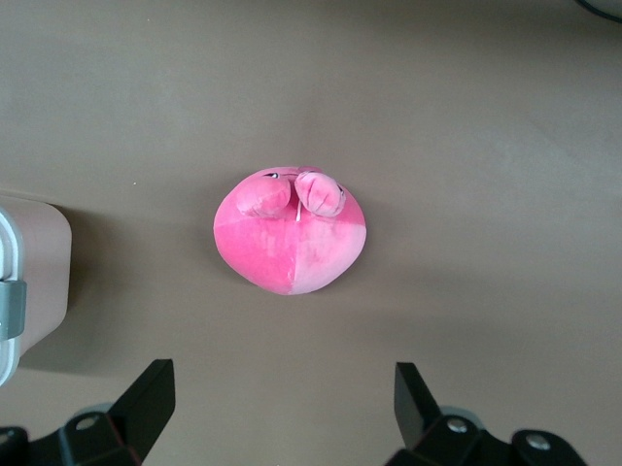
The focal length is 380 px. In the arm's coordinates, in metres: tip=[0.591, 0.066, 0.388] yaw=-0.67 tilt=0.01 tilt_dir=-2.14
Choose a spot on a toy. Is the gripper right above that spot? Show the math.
Toy: pixel (290, 230)
Where the gripper would land: (301, 257)
Error right in the image ~ -0.012 m
Error up in the image ~ 0.031 m
Image right, in the arm's axes = (cos(yaw), sin(yaw)) = (cos(-0.67), sin(-0.67)) = (0.784, -0.621)
Image up, in the arm's axes = (-sin(yaw), cos(yaw)) = (0.621, 0.784)
Move = error right * image right + error up * image up = -0.012 * (0.784, -0.621) + 0.031 * (0.621, 0.784) = (0.010, 0.032) m
New position = tip + move = (0.591, 0.066) + (0.010, 0.032) = (0.601, 0.098) m
Length of the move = sqrt(0.010**2 + 0.032**2) = 0.034 m
Lined up (within 0.02 m)? 0.034 >= 0.02, so no
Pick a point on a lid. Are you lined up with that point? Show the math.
Lid: pixel (12, 248)
Where the gripper would land: (301, 257)
Error right in the image ~ -0.310 m
Error up in the image ~ 0.020 m
Image right, in the arm's axes = (cos(yaw), sin(yaw)) = (cos(-0.67), sin(-0.67)) = (0.784, -0.621)
Image up, in the arm's axes = (-sin(yaw), cos(yaw)) = (0.621, 0.784)
Move = error right * image right + error up * image up = -0.310 * (0.784, -0.621) + 0.020 * (0.621, 0.784) = (-0.231, 0.208) m
New position = tip + move = (0.591, 0.066) + (-0.231, 0.208) = (0.360, 0.274) m
Length of the move = sqrt((-0.231)**2 + 0.208**2) = 0.311 m
Lined up (within 0.02 m)? 0.311 >= 0.02, so no
